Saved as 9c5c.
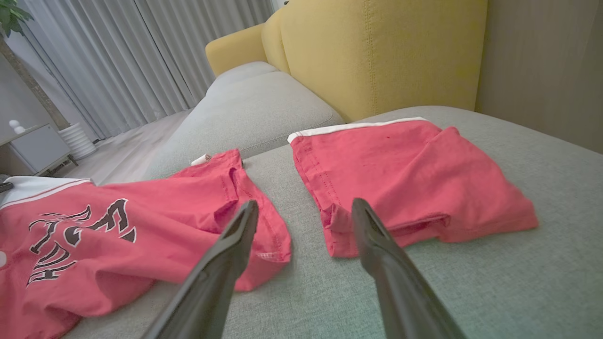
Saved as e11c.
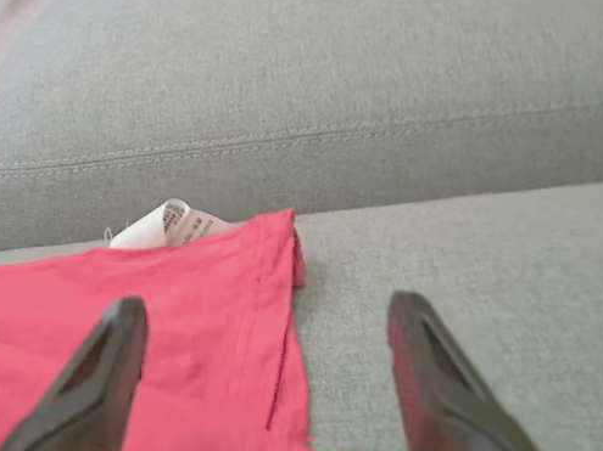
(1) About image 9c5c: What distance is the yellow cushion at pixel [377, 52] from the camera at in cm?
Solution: Roughly 48.2 cm.
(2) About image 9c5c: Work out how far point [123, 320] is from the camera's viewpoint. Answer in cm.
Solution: It's about 18.1 cm away.
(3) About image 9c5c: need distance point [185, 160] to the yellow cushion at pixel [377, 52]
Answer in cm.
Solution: Around 50.0 cm, point to point.
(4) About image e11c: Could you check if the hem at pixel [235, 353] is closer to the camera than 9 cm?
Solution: No.
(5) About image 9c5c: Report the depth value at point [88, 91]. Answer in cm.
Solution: Roughly 293.3 cm from the viewpoint.
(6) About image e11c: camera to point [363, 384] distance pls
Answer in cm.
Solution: It's 18.7 cm away.
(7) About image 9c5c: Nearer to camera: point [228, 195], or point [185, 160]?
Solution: Point [228, 195], I think.
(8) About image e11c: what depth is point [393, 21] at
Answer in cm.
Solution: Roughly 43.3 cm from the viewpoint.
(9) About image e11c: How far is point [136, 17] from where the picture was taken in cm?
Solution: It's roughly 48.9 cm from the lens.
